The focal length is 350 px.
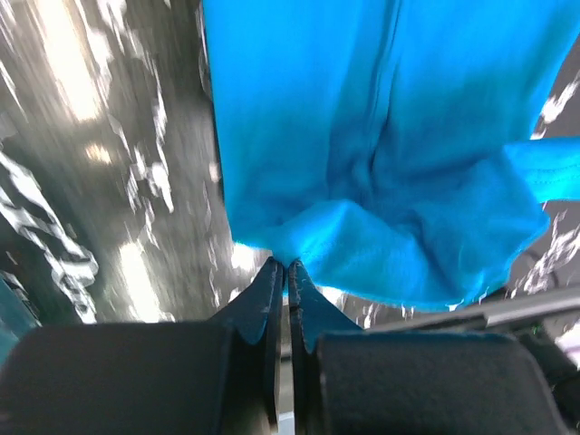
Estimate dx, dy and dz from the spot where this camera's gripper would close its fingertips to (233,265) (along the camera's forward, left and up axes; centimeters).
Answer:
(11.2, 4.1, -1.3)

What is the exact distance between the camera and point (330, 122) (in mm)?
204

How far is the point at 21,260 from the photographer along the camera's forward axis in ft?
0.69

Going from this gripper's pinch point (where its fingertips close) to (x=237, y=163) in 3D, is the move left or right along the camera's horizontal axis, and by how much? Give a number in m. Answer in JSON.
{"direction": "left", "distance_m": 0.029}

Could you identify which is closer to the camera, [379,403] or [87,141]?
[379,403]

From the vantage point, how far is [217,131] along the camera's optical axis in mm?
191

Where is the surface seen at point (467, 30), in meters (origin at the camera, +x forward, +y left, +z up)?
(0.189, -0.095, 0.103)

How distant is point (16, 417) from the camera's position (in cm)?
2.9

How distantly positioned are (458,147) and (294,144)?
0.11 m

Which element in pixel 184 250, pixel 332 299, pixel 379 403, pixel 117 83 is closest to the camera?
pixel 379 403

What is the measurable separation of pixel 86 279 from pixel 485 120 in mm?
282

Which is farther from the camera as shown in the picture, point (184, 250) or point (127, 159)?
point (184, 250)

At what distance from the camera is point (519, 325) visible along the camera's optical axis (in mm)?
456

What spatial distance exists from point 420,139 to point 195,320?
0.718 ft

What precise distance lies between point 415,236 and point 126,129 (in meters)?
0.16

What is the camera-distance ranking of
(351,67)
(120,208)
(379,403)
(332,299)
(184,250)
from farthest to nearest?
(332,299)
(184,250)
(120,208)
(351,67)
(379,403)

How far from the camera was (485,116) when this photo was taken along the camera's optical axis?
226mm

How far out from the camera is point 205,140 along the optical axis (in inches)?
7.66

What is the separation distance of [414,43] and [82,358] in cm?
20.7

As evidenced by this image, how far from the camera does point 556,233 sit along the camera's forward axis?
35.4 cm

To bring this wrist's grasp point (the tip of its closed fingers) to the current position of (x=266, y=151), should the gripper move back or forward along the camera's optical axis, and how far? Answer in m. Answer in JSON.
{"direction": "forward", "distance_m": 0.055}

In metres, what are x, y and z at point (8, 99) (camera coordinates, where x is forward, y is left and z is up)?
(0.158, 0.128, 0.055)

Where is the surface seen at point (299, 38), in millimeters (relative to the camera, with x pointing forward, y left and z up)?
(171, -4, 89)

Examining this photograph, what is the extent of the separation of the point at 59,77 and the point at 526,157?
0.753ft

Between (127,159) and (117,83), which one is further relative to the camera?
(127,159)

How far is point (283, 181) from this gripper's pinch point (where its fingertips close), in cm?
7.9

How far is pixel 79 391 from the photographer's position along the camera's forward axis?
3.0 cm
